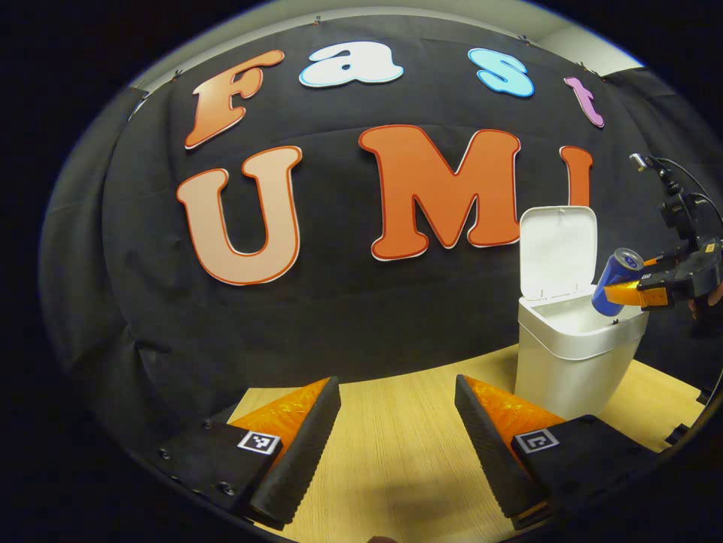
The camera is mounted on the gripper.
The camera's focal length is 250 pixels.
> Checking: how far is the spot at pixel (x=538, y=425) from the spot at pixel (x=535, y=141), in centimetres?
67.9 centimetres
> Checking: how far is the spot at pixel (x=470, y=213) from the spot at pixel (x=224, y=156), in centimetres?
56.5 centimetres
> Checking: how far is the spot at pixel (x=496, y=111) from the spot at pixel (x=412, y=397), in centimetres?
85.7 centimetres
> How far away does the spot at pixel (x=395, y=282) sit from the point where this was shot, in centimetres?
50.7 centimetres
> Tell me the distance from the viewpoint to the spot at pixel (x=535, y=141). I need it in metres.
0.408 metres
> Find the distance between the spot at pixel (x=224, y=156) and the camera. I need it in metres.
0.417 metres
